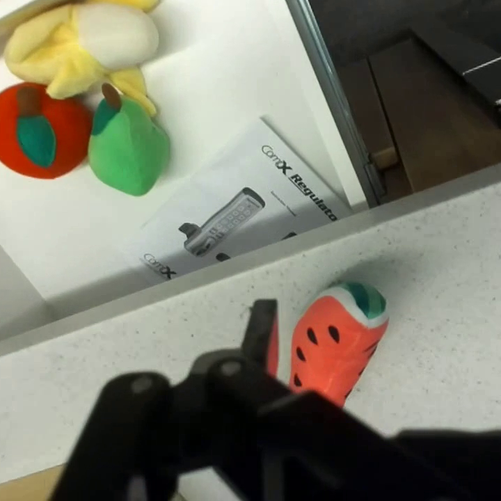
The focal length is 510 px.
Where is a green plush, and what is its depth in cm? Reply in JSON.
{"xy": [131, 149], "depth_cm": 41.8}
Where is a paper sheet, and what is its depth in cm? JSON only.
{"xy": [284, 175], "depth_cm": 47.5}
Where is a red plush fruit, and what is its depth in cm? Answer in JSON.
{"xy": [69, 136], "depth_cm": 42.2}
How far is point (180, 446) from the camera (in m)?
0.11
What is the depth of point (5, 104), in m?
0.40
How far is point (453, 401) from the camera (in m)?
0.39
